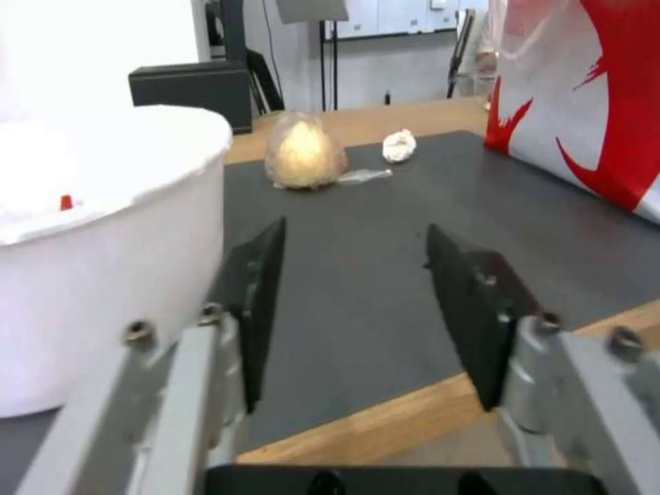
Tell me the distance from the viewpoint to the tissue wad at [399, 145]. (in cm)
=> 49.0 cm.
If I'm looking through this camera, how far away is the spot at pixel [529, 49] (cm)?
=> 38.6 cm.
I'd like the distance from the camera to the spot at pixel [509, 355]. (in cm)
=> 8.6 cm.
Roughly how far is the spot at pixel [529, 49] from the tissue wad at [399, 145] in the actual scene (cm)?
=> 17.6 cm.
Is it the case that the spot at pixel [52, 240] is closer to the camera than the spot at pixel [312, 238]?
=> Yep.
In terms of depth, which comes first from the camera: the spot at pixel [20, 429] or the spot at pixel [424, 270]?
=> The spot at pixel [20, 429].
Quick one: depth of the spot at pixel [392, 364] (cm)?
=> 20.7 cm.
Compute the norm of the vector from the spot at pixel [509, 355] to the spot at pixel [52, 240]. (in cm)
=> 17.6 cm.
